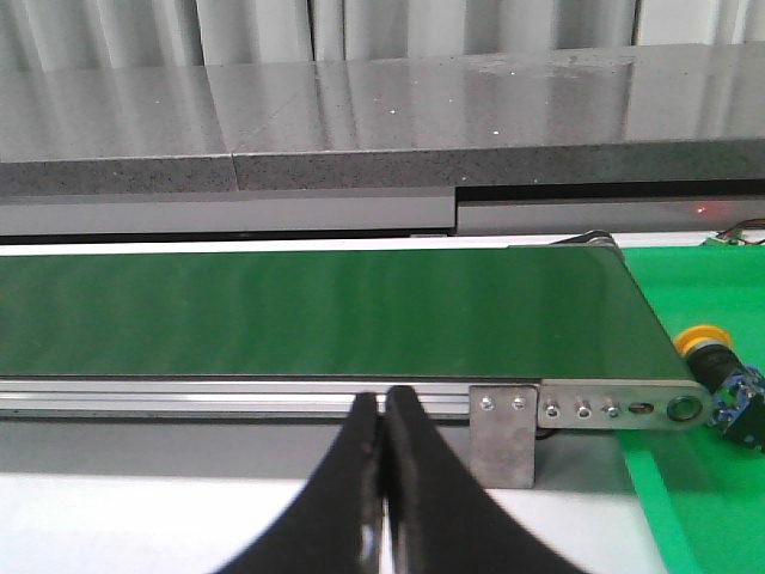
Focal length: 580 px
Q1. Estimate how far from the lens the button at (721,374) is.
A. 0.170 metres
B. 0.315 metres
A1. B.

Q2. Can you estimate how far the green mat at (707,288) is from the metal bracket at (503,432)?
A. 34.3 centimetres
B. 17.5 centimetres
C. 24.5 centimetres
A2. C.

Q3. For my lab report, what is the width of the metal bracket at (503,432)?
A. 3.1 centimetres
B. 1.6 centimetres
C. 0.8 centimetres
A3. A.

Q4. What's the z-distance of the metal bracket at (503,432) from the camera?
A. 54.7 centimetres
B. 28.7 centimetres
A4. B.

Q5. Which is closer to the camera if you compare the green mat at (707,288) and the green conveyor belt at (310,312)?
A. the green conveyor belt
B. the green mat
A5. A.

